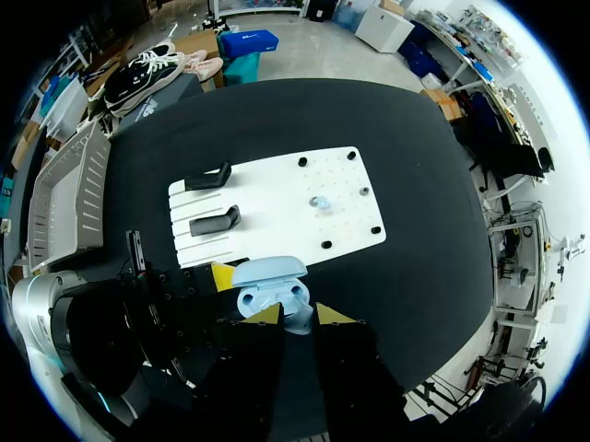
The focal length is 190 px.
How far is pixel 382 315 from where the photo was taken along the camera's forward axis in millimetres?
272

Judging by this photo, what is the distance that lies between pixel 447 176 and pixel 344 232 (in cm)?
30.9

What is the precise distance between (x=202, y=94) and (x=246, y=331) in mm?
393

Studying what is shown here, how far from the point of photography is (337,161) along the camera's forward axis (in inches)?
10.97

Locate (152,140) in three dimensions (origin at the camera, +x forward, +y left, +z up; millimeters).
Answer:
(243, 258, 160)

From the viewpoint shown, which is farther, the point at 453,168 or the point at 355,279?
the point at 453,168

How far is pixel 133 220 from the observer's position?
0.733ft

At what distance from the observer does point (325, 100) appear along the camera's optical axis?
0.991 feet

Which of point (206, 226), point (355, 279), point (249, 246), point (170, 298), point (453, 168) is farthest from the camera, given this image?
point (453, 168)

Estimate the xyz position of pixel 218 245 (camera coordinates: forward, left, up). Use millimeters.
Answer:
(237, 105, -18)

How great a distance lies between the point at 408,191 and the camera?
0.304 metres

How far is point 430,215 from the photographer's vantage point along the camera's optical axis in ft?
1.012

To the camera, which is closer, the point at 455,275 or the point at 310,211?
the point at 310,211

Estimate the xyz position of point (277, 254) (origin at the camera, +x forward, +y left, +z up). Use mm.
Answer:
(248, 27, -30)

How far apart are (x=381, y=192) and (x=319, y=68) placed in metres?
1.654

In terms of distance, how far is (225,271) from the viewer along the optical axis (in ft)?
0.406

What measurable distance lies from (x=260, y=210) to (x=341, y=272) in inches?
5.53

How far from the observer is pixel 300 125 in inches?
11.23

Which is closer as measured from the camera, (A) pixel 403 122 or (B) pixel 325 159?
(B) pixel 325 159

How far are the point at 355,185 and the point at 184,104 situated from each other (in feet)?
1.124

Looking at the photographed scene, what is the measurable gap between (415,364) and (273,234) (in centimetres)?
38.1

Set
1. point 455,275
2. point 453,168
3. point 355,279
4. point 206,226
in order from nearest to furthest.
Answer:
1. point 206,226
2. point 355,279
3. point 455,275
4. point 453,168

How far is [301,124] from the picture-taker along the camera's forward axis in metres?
0.286
